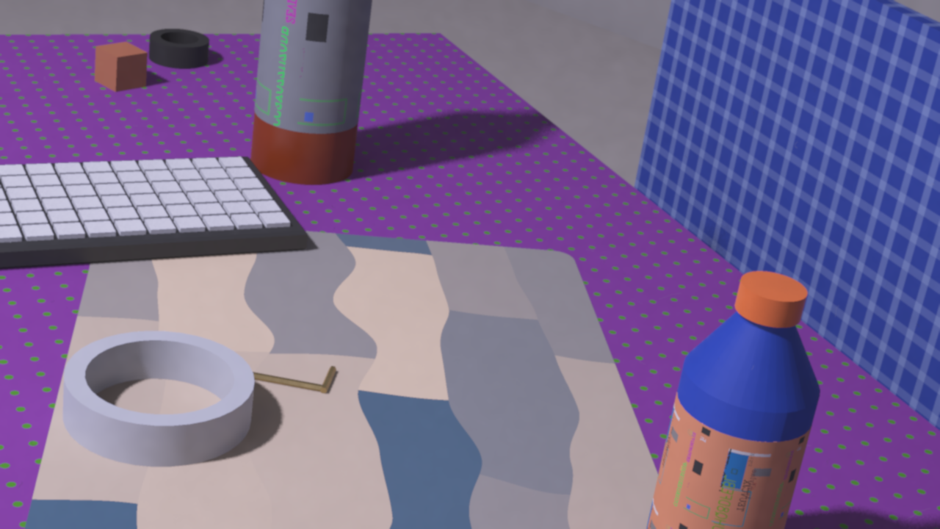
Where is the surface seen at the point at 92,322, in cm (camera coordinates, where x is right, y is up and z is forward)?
(-21.7, -3.3, 89.3)

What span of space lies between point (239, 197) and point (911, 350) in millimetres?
612

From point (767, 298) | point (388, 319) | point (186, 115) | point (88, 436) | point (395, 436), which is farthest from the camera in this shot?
point (186, 115)

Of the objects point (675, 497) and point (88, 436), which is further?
point (88, 436)

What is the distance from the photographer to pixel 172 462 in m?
0.77

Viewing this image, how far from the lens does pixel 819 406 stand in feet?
3.03

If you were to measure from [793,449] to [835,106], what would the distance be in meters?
0.74

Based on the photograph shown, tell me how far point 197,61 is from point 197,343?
0.52m

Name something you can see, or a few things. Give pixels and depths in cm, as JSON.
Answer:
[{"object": "bottle", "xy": [740, 416], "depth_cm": 68.8}]

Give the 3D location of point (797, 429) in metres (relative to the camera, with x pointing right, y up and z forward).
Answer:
(0.147, -0.074, 0.697)

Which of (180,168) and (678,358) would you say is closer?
(678,358)

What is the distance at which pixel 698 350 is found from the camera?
0.71 meters

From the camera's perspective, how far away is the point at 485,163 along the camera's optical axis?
3.953 ft

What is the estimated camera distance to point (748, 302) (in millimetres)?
688

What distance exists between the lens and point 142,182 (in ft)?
3.42

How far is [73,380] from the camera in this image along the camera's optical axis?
787 millimetres

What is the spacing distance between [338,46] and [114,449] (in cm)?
40.3

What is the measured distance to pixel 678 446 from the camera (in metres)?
0.71
